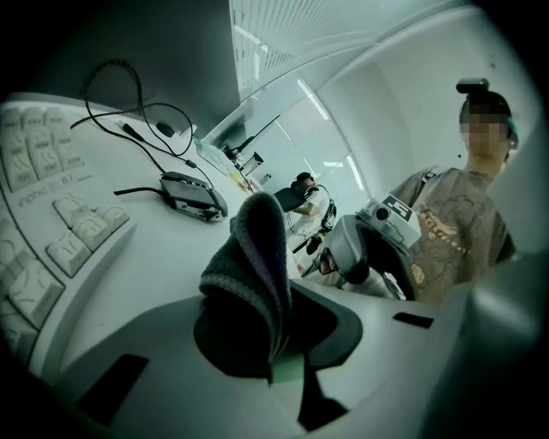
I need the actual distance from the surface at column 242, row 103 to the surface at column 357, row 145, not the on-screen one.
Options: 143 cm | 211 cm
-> 211 cm
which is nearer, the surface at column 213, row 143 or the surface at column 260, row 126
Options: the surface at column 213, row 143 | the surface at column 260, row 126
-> the surface at column 213, row 143
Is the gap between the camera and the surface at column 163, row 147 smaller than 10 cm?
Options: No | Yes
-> No
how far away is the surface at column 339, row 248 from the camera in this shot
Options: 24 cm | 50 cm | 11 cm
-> 11 cm
